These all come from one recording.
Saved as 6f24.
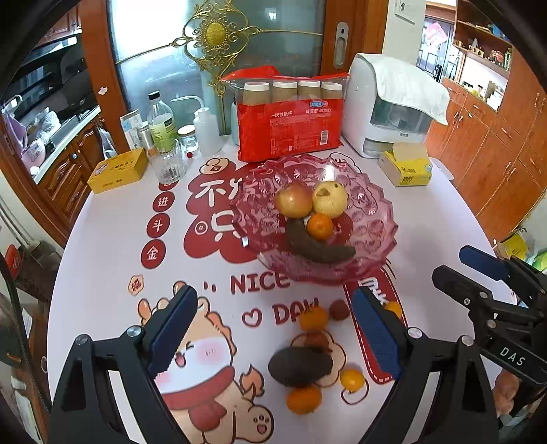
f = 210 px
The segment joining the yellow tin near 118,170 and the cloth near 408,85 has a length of 30.1 in.
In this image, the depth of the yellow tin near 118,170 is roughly 16.9 in.
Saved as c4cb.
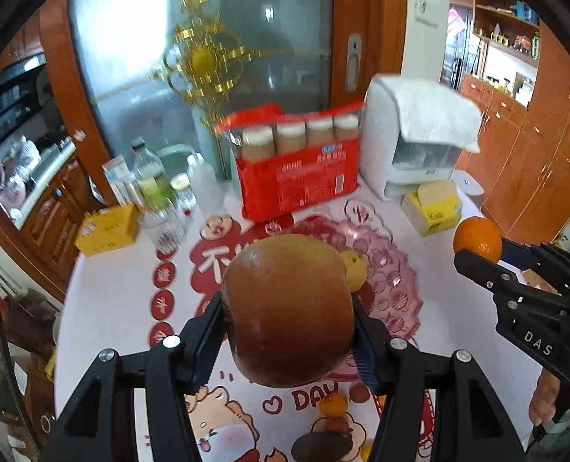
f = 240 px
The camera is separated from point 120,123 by 17.2 in.
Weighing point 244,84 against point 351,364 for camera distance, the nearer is point 351,364.
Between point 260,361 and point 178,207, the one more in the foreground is point 260,361.
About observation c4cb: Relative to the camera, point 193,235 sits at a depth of 19.3 in.
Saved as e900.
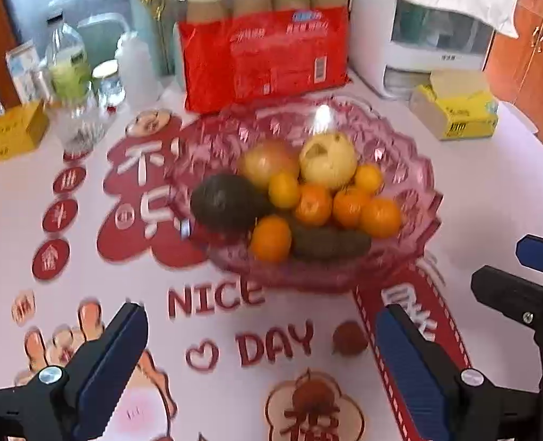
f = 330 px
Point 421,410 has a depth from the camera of 2.8 in.
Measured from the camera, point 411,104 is 20.2 in away.
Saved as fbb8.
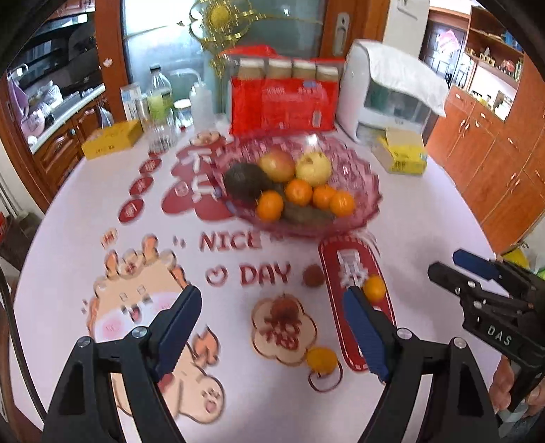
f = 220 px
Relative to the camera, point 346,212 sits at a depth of 11.8 in.
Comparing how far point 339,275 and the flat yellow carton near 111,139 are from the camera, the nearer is point 339,275.
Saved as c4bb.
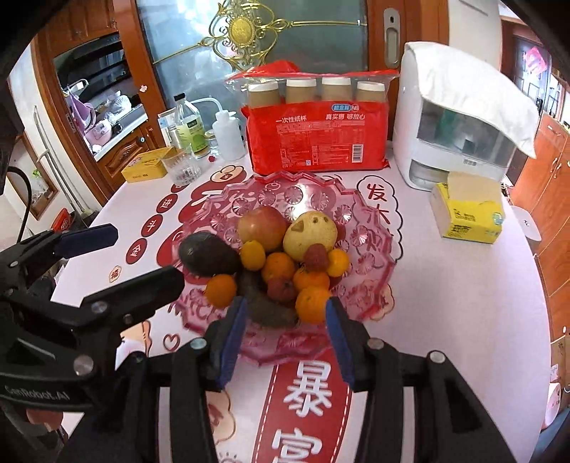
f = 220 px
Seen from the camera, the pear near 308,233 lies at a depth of 10.2 in.
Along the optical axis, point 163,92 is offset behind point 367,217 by 8.1 in.
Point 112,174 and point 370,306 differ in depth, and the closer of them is point 370,306.
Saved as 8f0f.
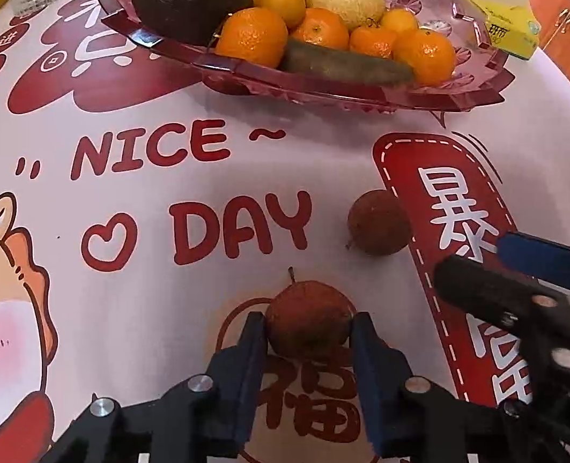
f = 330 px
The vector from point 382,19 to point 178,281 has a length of 9.1 in.
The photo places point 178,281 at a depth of 5.4 in.
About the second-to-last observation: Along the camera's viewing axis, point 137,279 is 3.0 in out.
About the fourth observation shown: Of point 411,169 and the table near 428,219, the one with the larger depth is point 411,169.
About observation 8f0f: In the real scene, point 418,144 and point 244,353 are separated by 6.9 in, point to point.
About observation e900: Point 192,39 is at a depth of 15.5 in.
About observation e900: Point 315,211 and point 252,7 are 12.2 in apart.
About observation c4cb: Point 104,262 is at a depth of 17.3 in.
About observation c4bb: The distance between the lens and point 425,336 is 8.7 in.
